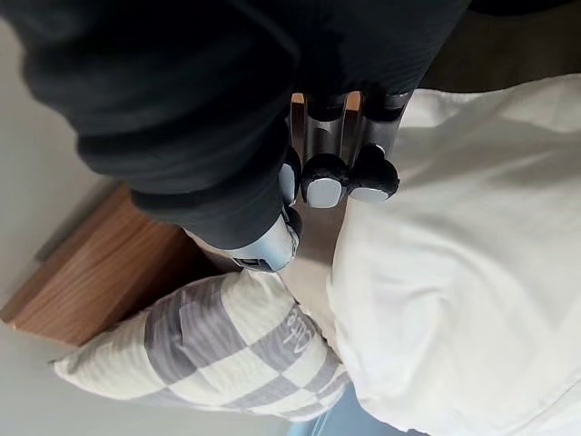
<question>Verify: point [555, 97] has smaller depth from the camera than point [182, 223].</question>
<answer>Nope.</answer>
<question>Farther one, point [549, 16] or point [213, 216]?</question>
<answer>Point [549, 16].</answer>
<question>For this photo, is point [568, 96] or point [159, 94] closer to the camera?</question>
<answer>Point [159, 94].</answer>
